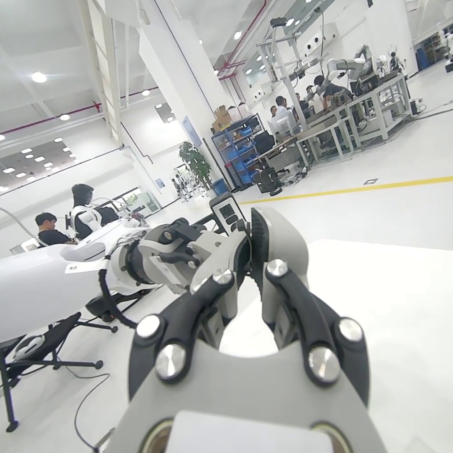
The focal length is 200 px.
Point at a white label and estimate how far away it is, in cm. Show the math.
Location: (205, 443)
Endpoints: (168, 442), (330, 442)
Size in pixels = 330 - 168 = 162 px
Physical size ~ 3.5 cm
Distance = focal length * physical size / size in pixels = 200 * 3.5 / 162 = 4.3 cm
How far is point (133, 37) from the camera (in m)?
4.474
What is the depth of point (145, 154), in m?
5.870
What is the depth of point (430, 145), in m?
2.370
